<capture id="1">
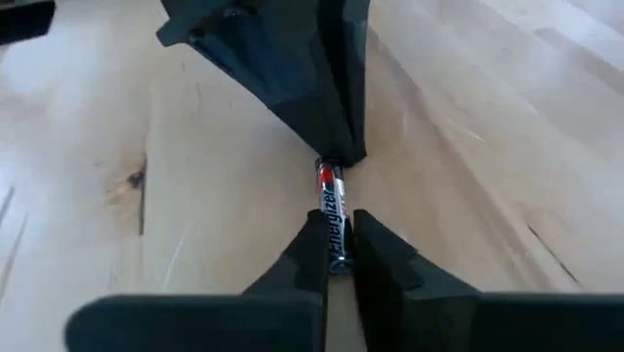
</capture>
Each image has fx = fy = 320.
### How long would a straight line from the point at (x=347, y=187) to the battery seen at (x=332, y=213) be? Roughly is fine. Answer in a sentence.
As the crow flies, the point at (x=347, y=187) to the battery seen at (x=332, y=213) is 15 millimeters.

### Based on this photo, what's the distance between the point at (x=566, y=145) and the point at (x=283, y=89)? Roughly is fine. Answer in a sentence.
Between the point at (x=566, y=145) and the point at (x=283, y=89), the distance is 113 millimeters.

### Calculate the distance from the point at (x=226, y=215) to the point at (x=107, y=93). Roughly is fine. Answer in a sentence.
The point at (x=226, y=215) and the point at (x=107, y=93) are 100 millimeters apart.

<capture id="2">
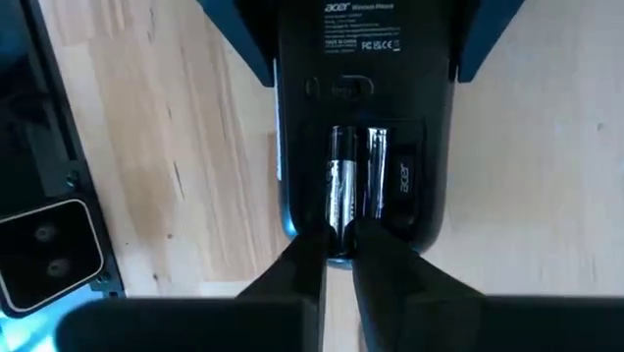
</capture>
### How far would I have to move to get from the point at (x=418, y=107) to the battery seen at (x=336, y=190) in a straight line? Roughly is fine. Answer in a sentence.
From the point at (x=418, y=107) to the battery seen at (x=336, y=190) it is 35 millimeters.

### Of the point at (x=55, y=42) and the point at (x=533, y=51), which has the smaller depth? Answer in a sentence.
Comparing the point at (x=55, y=42) and the point at (x=533, y=51), the smaller distance from the camera belongs to the point at (x=533, y=51).

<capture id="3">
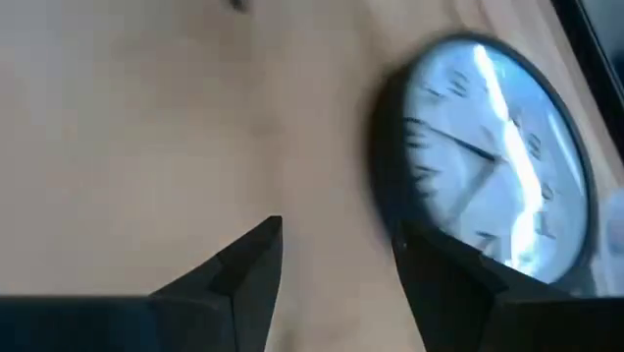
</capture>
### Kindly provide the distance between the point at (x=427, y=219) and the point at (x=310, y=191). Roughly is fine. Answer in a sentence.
In the real scene, the point at (x=427, y=219) and the point at (x=310, y=191) are separated by 77 millimeters, point to point.

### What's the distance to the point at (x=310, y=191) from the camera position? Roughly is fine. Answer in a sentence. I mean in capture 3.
Looking through the camera, the point at (x=310, y=191) is about 198 millimeters away.

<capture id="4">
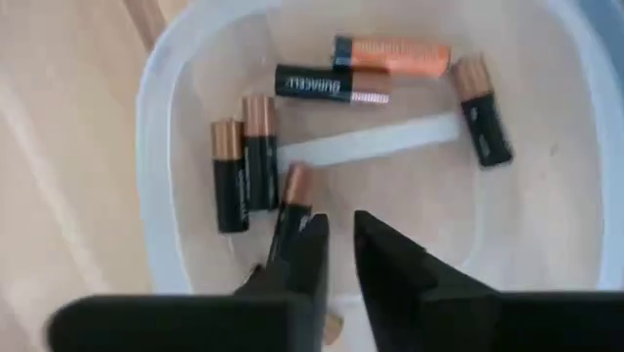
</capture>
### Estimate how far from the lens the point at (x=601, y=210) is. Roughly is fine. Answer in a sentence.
The distance from the camera to the point at (x=601, y=210) is 156 millimeters.

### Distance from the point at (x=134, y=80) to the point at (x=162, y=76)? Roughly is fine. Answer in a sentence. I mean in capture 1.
As the crow flies, the point at (x=162, y=76) to the point at (x=134, y=80) is 14 millimeters.

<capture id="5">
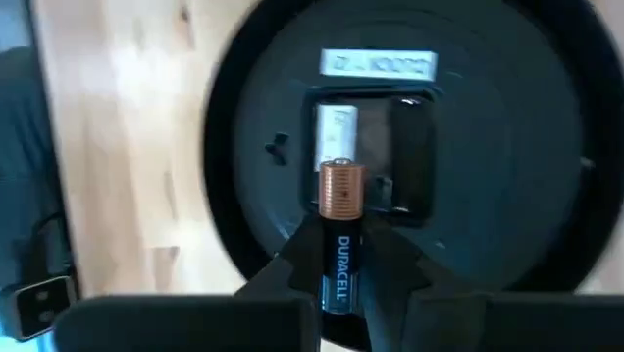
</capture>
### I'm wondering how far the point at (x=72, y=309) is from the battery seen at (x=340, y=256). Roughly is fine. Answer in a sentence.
The actual distance between the battery seen at (x=340, y=256) and the point at (x=72, y=309) is close to 72 millimeters.

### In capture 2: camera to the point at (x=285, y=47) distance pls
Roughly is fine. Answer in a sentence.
The depth of the point at (x=285, y=47) is 99 millimeters.

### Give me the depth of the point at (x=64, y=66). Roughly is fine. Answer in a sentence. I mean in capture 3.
The range from the camera to the point at (x=64, y=66) is 160 millimeters.

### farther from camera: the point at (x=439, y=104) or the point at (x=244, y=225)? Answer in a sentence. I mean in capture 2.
Of the point at (x=439, y=104) and the point at (x=244, y=225), the one with the larger depth is the point at (x=244, y=225).

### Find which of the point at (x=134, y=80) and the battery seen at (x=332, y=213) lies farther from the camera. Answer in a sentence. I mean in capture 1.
Of the point at (x=134, y=80) and the battery seen at (x=332, y=213), the one sitting further away is the point at (x=134, y=80).

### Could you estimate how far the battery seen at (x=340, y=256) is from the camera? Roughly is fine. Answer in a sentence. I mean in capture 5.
The z-distance from the camera to the battery seen at (x=340, y=256) is 97 millimeters.

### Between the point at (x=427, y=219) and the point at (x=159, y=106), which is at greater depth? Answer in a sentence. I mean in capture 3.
Of the pair the point at (x=427, y=219) and the point at (x=159, y=106), the one farther out is the point at (x=427, y=219).

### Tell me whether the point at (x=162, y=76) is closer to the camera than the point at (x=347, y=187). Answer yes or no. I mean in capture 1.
no

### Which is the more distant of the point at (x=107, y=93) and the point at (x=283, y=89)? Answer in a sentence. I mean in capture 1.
From the camera's viewpoint, the farther of the point at (x=107, y=93) and the point at (x=283, y=89) is the point at (x=107, y=93).

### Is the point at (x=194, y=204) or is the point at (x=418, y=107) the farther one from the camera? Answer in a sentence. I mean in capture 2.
Of the point at (x=194, y=204) and the point at (x=418, y=107), the camera is farther from the point at (x=194, y=204).

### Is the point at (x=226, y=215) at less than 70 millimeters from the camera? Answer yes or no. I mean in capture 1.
no

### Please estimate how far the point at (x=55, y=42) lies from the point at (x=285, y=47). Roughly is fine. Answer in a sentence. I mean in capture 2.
The direct distance between the point at (x=55, y=42) and the point at (x=285, y=47) works out to 147 millimeters.

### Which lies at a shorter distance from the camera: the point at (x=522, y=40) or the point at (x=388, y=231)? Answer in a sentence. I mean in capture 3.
Comparing how far the point at (x=522, y=40) and the point at (x=388, y=231) are from the camera, the nearer is the point at (x=388, y=231).

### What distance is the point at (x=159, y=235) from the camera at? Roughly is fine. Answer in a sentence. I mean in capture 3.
Relative to the camera, the point at (x=159, y=235) sits at a depth of 158 millimeters.

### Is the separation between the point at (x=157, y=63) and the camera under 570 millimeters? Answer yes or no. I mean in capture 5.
yes

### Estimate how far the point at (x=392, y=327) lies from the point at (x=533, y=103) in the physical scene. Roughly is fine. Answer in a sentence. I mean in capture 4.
The point at (x=392, y=327) lies at a distance from the point at (x=533, y=103) of about 139 millimeters.

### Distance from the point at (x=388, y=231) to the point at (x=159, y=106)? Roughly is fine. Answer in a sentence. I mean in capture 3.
The direct distance between the point at (x=159, y=106) and the point at (x=388, y=231) works out to 160 millimeters.

